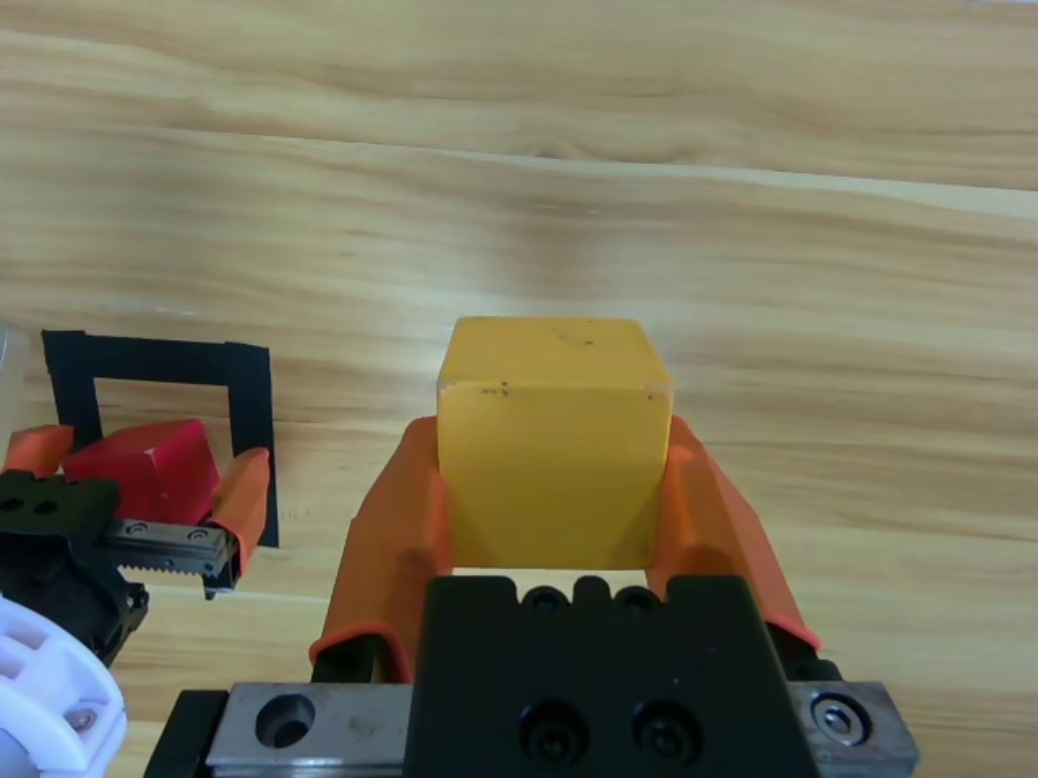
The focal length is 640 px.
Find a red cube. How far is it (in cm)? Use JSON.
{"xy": [161, 459], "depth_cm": 26.0}
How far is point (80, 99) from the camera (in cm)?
25.0
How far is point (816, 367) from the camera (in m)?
0.279
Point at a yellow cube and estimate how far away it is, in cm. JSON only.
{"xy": [555, 427], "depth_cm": 11.2}
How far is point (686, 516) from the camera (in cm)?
10.5
